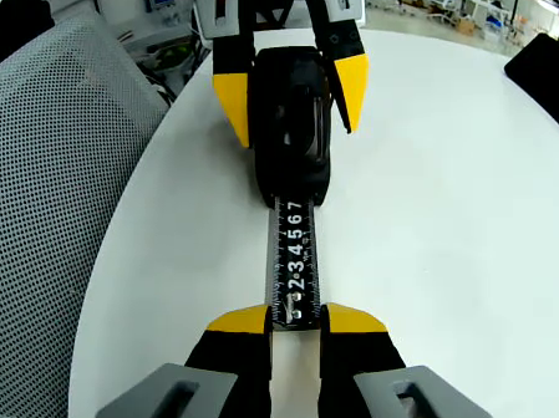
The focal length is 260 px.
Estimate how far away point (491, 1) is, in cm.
288.5
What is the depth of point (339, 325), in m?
0.083
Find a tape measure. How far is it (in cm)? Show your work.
Pixel: (295, 270)
Edge pixels: (273, 264), (316, 264)
Size in the image = 316 - 273 = 43 px
Physical size ≈ 2.3 cm
Distance from the camera = focal length × physical size / size in the image = 260 × 2.3 / 43 = 13.9 cm
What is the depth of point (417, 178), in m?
0.186
